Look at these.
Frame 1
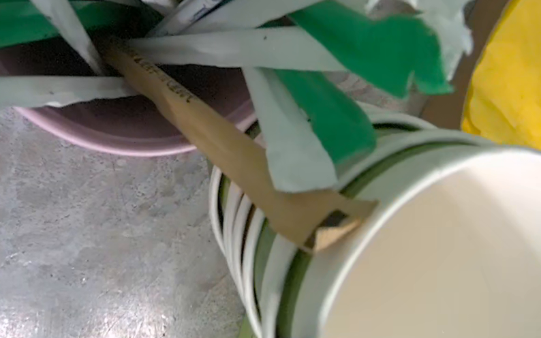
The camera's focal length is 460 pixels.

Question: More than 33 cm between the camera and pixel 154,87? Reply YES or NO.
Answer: NO

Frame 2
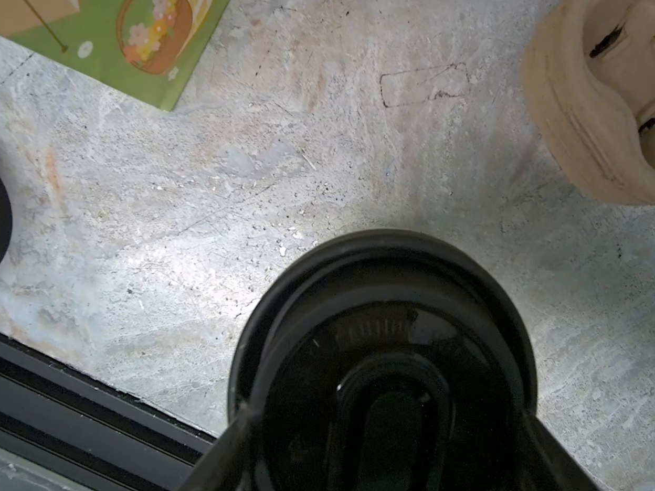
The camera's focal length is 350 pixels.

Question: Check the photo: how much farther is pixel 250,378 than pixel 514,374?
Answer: 2.4 cm

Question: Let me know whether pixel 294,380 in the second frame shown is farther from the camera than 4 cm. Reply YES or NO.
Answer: YES

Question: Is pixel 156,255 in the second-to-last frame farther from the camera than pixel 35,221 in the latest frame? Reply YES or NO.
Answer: YES

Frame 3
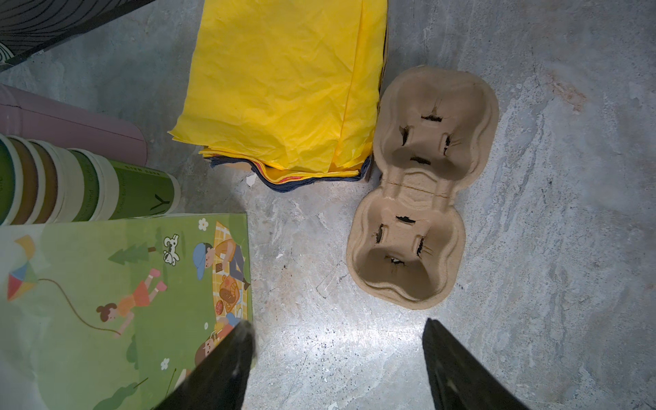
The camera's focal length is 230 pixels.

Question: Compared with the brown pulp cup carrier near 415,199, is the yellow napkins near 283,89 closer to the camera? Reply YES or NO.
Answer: NO

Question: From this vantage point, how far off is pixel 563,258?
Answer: 26.3 cm

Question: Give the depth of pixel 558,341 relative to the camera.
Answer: 26.2 cm

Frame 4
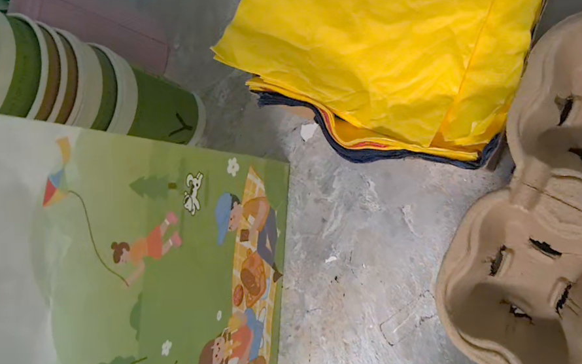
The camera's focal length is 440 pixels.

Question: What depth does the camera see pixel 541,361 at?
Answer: 25.6 cm

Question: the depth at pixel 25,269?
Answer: 23.0 cm

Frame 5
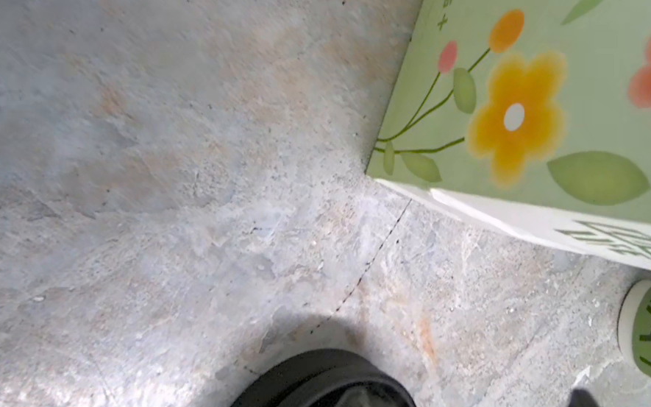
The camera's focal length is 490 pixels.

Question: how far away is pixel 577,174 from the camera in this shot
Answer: 12.3 cm

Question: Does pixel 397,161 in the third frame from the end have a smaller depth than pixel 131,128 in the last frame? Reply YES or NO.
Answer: NO

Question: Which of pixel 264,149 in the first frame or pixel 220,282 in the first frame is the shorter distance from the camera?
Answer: pixel 264,149 in the first frame

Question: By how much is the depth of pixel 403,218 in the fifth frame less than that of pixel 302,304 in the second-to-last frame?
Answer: 15.8 cm

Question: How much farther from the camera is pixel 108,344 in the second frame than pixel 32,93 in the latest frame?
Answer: 5.3 cm

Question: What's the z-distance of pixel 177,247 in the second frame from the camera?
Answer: 23.4 cm

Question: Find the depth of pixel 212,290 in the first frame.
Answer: 33.8 cm

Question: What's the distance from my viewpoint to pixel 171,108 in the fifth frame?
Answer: 20.7 cm

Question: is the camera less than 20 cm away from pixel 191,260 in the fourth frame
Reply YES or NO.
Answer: NO

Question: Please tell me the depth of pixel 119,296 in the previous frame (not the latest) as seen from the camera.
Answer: 27.2 cm

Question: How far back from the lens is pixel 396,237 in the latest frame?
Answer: 25.2 cm

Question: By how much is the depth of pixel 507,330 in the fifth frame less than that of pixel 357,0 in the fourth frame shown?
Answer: 6.2 cm

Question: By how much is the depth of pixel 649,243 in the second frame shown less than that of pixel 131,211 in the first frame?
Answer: 10.3 cm

